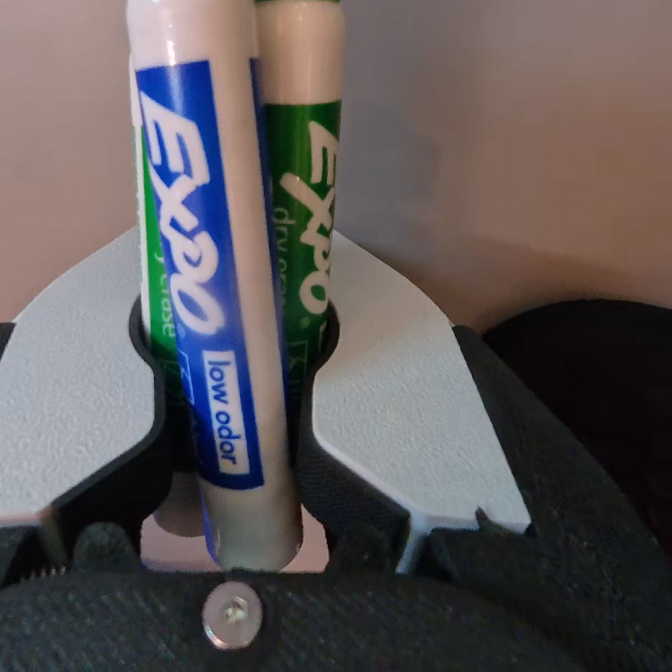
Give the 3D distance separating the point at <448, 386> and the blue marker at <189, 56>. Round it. 6 cm
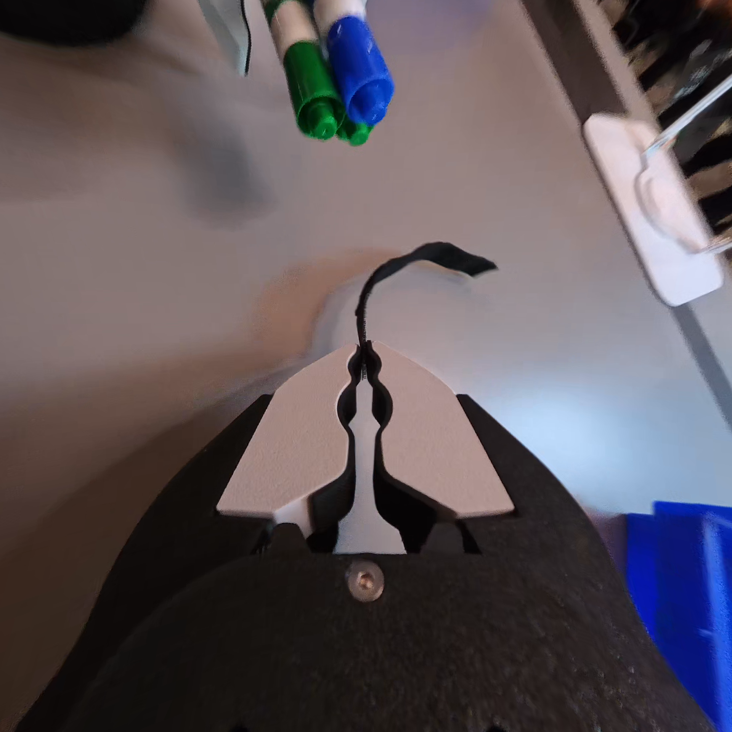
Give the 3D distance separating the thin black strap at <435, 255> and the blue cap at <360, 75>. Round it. 11 cm
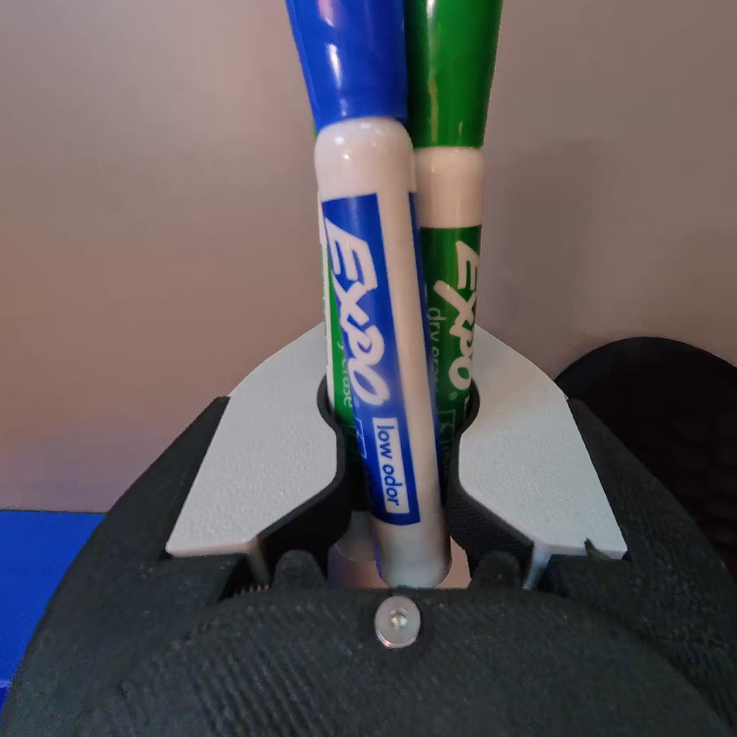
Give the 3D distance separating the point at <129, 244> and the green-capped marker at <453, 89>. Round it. 19 cm
